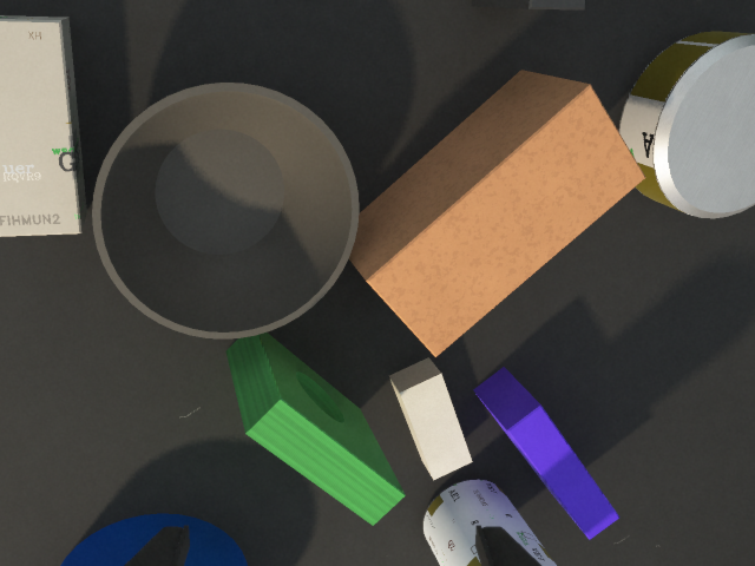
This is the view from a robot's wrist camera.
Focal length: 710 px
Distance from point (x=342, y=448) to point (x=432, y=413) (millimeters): 87 mm
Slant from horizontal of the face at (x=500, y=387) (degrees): 90 degrees
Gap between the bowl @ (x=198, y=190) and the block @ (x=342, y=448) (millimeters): 15 mm
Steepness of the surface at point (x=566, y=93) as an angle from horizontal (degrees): 90 degrees
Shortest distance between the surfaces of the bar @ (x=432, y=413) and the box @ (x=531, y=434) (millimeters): 17 mm
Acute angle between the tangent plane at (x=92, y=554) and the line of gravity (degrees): 0 degrees
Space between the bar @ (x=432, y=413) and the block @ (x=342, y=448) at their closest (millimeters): 21 mm
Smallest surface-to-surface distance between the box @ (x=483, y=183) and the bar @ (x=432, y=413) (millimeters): 37 mm
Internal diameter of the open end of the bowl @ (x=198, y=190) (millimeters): 98 mm
